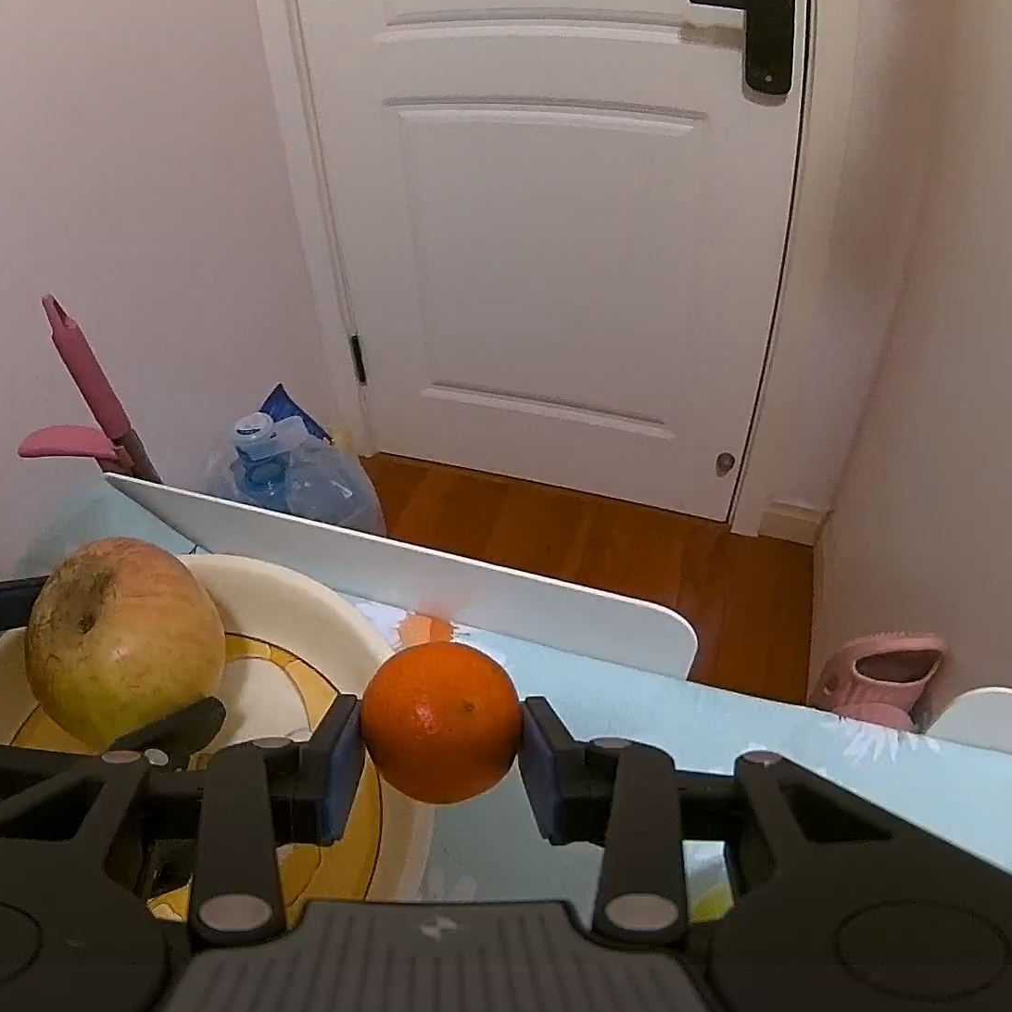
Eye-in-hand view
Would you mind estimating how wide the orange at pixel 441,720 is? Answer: 3 cm
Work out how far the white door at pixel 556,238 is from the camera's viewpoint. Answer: 99 cm
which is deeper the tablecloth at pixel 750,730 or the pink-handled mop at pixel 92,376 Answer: the pink-handled mop
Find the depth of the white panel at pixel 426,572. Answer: 25 cm
